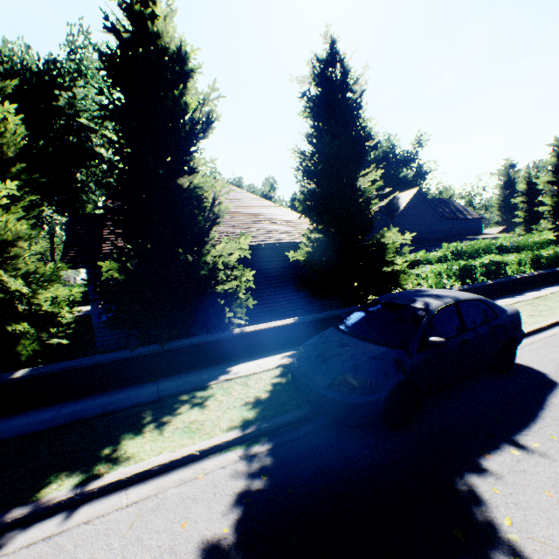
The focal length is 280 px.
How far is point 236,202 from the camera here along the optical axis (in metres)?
14.6

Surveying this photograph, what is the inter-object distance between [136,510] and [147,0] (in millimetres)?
11027

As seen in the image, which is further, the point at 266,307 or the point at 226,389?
the point at 266,307

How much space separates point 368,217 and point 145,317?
7.75m

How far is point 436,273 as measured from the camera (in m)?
12.2

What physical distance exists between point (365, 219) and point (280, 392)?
759 centimetres

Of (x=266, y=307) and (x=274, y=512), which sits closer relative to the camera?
(x=274, y=512)

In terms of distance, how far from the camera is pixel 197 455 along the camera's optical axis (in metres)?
3.80

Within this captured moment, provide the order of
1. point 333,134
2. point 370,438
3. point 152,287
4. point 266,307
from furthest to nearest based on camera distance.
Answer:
point 266,307
point 333,134
point 152,287
point 370,438

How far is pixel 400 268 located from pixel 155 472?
983cm

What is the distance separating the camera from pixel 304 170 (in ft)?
36.3

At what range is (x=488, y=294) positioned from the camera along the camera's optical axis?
41.4 ft

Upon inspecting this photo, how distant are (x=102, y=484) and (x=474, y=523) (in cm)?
397

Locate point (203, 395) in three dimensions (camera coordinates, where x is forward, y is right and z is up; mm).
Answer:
(5484, -1482, -2271)

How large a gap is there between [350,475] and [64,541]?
301 cm

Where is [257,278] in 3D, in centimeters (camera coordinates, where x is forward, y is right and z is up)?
(1217, -97, 6)

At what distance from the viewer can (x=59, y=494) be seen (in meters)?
3.24

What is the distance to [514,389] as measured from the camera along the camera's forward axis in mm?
4777

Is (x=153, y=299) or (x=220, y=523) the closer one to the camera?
(x=220, y=523)

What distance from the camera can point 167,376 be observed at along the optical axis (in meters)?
6.69

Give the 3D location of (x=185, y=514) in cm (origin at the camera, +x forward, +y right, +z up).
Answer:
(294, -99, -247)

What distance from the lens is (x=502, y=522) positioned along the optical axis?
2518mm

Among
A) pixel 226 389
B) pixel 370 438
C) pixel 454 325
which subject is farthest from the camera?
pixel 226 389
